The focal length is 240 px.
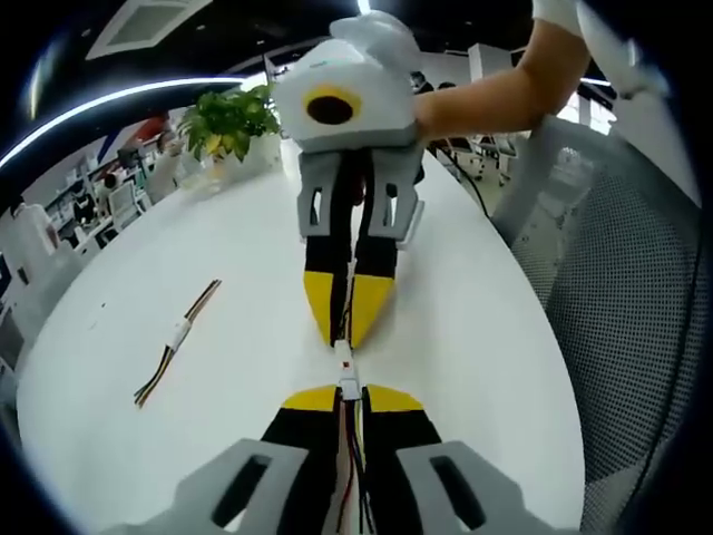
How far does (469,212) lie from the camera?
293 millimetres

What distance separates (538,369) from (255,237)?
336 millimetres

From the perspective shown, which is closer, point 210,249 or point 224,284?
point 224,284

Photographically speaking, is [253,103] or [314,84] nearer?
[314,84]

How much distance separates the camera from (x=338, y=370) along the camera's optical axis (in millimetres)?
141

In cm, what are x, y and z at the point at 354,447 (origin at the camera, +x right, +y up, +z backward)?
(0.0, -9.0, -10.1)

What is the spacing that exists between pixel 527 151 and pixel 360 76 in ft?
0.843

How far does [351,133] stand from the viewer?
0.375 ft

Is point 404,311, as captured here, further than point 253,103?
No

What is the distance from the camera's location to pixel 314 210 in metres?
0.153

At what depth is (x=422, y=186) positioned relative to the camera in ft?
1.245

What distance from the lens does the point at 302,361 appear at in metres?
0.149

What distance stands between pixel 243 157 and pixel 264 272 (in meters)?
0.510

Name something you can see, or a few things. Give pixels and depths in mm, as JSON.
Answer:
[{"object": "potted plant", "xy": [231, 120], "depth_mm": 475}, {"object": "white bench", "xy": [468, 334], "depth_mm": 149}]

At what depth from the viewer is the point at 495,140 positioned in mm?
2728

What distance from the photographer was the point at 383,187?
133 mm

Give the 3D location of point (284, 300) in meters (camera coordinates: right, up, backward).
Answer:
(-0.060, -0.020, -0.197)

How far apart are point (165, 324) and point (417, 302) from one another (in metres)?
0.248
